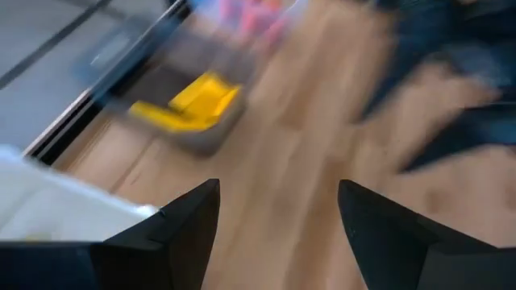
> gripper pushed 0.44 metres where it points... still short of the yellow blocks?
No
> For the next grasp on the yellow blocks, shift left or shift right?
Left
